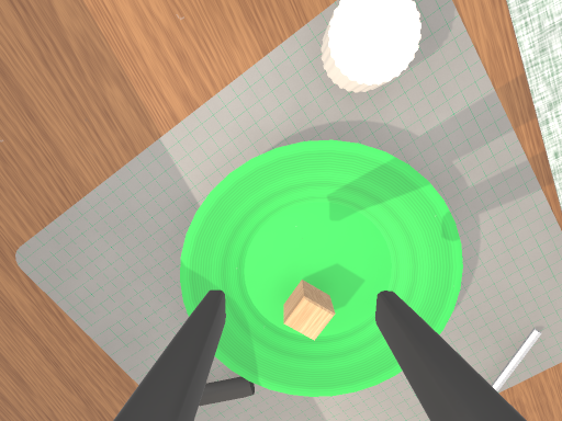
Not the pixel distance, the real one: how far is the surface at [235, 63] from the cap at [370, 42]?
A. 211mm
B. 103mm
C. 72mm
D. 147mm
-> C. 72mm
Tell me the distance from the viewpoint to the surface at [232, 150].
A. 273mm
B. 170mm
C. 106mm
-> B. 170mm
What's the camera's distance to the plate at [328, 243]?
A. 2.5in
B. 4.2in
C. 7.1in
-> C. 7.1in
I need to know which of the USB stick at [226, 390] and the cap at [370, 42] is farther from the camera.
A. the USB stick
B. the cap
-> A. the USB stick
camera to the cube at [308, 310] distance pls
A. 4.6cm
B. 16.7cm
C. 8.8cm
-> B. 16.7cm
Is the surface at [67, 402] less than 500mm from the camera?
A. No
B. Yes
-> B. Yes
